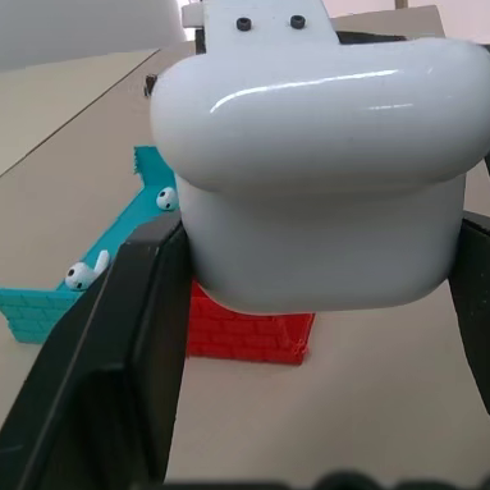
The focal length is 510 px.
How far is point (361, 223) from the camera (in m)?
0.084
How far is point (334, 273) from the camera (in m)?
0.089
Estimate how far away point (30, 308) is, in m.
0.230
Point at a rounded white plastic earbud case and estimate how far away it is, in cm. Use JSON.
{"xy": [328, 179], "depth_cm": 7.2}
